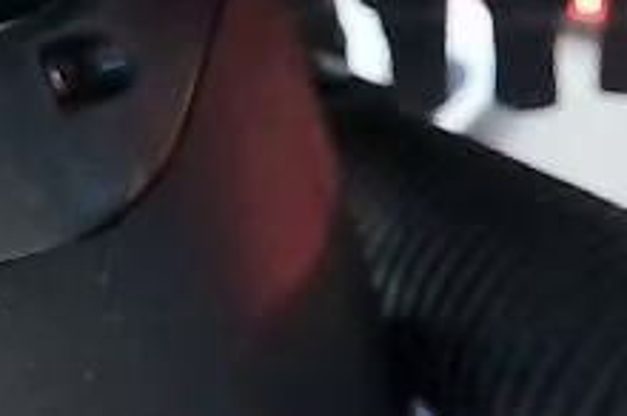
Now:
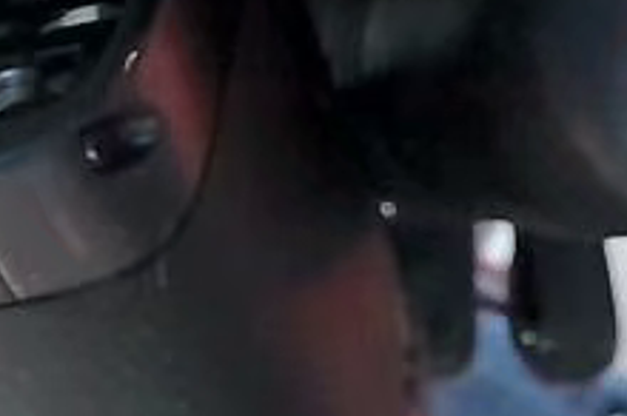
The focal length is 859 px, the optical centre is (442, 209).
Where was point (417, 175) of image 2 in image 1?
moved
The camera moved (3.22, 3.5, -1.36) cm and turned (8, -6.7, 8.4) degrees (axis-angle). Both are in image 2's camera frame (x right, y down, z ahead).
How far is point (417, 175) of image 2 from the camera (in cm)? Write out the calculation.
Match in image 1: it moved, so can't triangulate
Estimated depth ≈ 8.9 cm
